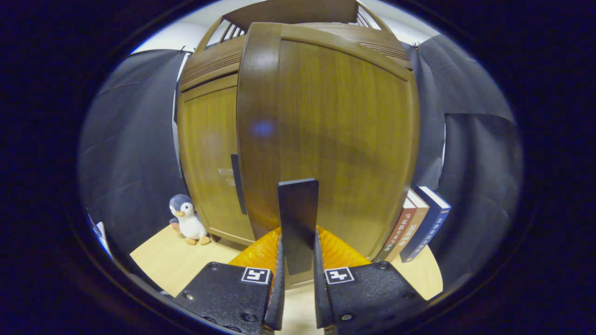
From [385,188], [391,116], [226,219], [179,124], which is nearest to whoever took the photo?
[391,116]

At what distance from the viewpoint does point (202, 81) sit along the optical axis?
24.1 cm

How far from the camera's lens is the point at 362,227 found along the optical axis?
274mm

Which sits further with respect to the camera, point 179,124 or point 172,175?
point 172,175

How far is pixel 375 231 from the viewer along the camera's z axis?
0.280m

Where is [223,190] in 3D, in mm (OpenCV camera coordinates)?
(-187, 53, 330)

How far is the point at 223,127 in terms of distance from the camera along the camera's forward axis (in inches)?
10.80

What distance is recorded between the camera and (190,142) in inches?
11.86

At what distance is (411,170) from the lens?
21.9 centimetres

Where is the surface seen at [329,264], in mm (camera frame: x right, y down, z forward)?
(19, 66, 74)

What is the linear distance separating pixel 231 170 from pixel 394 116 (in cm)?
34.1

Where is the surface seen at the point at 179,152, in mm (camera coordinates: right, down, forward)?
(-338, -61, 318)

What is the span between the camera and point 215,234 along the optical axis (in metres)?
0.415

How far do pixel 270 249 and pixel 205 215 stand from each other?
1.386ft

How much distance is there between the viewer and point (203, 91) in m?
0.253

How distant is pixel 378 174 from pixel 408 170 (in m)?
0.066

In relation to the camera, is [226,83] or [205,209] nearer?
[226,83]

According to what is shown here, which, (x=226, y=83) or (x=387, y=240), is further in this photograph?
(x=387, y=240)

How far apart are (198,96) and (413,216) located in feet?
2.070

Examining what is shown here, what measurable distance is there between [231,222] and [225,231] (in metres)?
0.075

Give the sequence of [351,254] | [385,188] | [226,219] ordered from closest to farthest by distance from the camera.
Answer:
[351,254]
[385,188]
[226,219]

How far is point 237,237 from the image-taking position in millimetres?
387

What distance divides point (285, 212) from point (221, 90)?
31.6 cm
